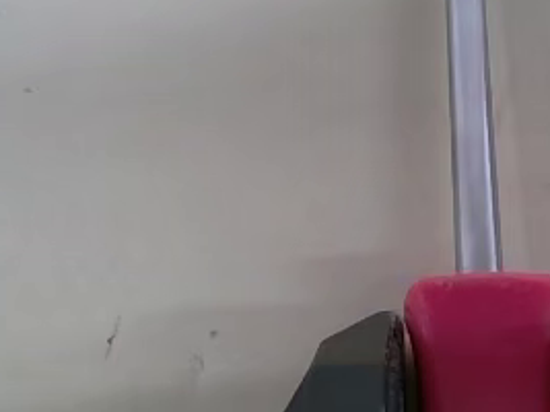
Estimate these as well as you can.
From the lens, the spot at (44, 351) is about 11.4 centimetres away.
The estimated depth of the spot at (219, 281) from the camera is 11.3 centimetres.
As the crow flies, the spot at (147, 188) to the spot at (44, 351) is 2.7 centimetres.
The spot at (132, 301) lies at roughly 11.4 centimetres from the camera.
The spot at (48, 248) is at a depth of 12.1 centimetres.
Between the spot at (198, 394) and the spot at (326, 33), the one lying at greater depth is the spot at (326, 33).
